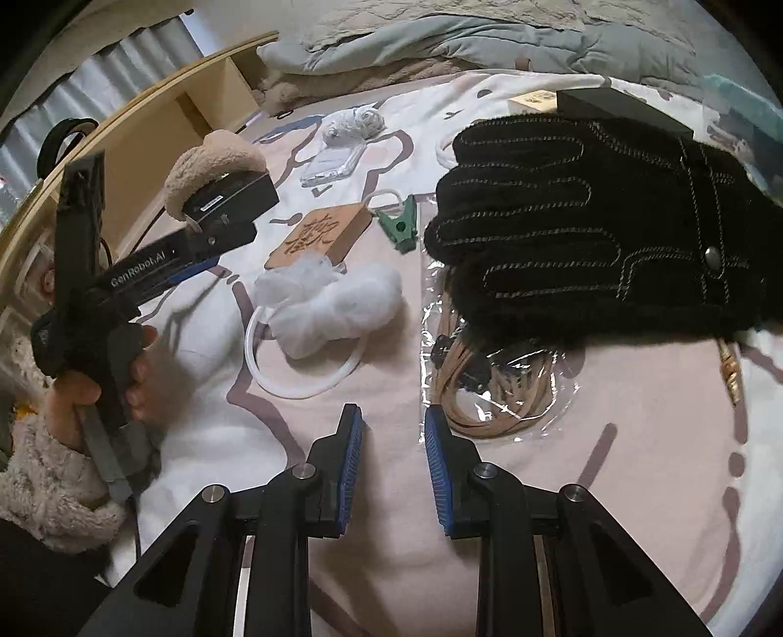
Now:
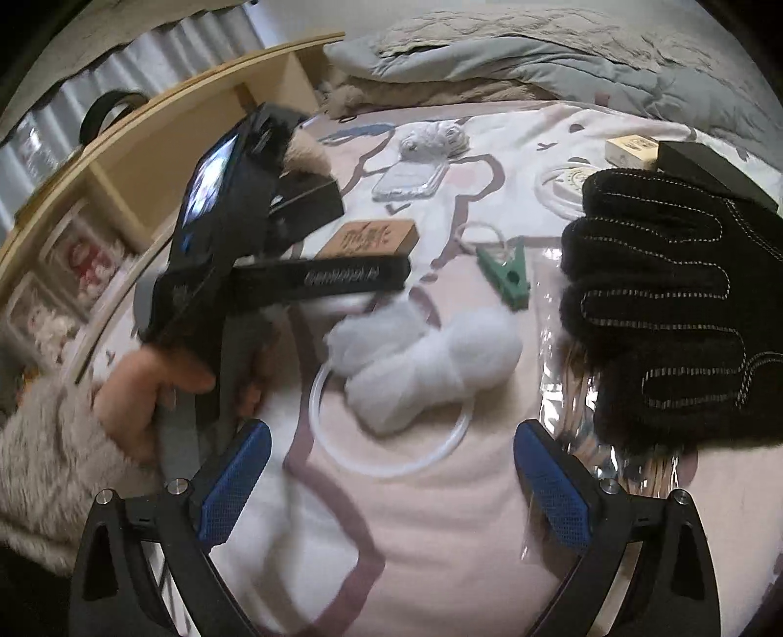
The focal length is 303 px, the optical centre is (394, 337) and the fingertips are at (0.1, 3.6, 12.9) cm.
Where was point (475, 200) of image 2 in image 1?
[385, 171]
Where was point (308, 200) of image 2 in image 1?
[244, 194]
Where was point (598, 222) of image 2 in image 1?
[464, 169]
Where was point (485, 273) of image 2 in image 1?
[383, 228]
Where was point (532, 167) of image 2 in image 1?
[438, 135]
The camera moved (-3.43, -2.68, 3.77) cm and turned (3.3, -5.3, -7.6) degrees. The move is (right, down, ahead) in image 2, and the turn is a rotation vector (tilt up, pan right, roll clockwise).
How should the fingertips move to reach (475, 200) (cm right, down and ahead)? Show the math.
Same point in image 1: (385, 171)
Lens distortion: too large to triangulate
Depth: about 23.4 cm
Right of the camera: about 7.0 cm
Down from the camera: about -11.8 cm
From the fingertips = (right, down, depth) - fingertips = (7.0, -11.8, 23.4) - (0.1, 3.6, 12.9) = (6.9, -15.4, 10.5) cm
Would closing now pinch that exact spot? no
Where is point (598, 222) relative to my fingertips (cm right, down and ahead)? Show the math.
Same point in image 1: (464, 169)
Lens distortion: too large to triangulate
Depth: about 11.6 cm
Right of the camera: about 10.0 cm
Down from the camera: about -5.6 cm
From the fingertips = (right, down, depth) - fingertips = (10.0, -5.6, 11.6) - (0.1, 3.6, 12.9) = (9.9, -9.2, -1.3) cm
Would closing now pinch that exact spot? no
